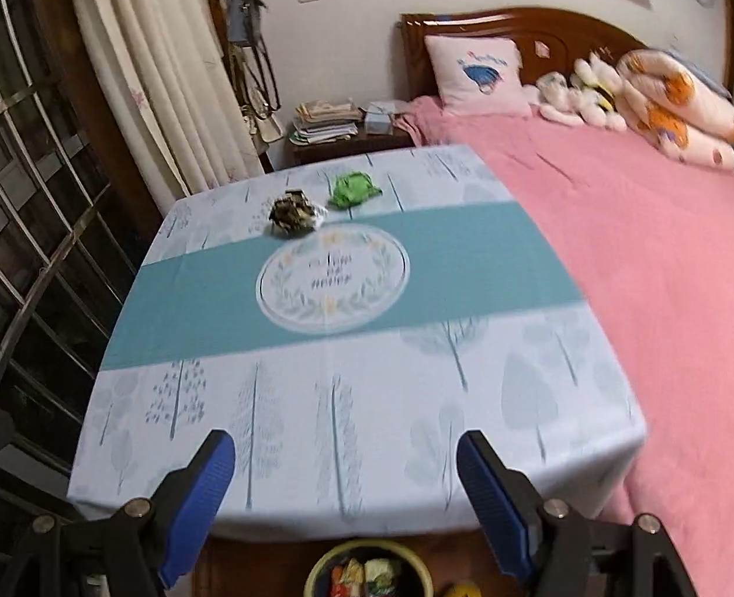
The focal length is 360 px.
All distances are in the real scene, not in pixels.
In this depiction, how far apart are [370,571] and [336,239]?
65.3 cm

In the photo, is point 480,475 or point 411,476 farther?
point 411,476

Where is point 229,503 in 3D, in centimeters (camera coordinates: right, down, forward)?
(-12.2, 18.1, 26.5)

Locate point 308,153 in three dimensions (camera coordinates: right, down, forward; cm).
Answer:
(-20.7, -54.2, 124.1)

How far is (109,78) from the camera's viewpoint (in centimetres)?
54.0

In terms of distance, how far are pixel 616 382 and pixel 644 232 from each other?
621 millimetres

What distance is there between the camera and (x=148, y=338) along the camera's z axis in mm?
423

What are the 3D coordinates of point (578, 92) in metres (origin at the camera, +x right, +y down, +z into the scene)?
(0.909, -0.908, 1.155)

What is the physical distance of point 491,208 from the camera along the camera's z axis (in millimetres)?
522

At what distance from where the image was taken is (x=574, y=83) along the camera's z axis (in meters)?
1.23

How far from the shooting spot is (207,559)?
70.2 cm

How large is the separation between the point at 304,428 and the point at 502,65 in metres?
1.45

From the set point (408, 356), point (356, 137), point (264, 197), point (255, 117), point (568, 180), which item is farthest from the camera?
point (356, 137)

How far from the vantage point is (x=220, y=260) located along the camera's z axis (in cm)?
51.4

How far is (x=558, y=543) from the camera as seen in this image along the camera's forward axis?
0.189ft

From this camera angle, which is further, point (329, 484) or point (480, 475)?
point (329, 484)

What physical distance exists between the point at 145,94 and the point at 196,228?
0.41 meters

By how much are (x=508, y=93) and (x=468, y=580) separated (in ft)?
5.17

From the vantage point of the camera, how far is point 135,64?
1.860 feet

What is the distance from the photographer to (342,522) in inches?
10.63

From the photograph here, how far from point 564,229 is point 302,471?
27.42 inches

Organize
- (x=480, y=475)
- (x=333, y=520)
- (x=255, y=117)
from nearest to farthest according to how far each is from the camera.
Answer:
(x=480, y=475) < (x=333, y=520) < (x=255, y=117)

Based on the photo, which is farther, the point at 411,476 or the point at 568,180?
the point at 568,180
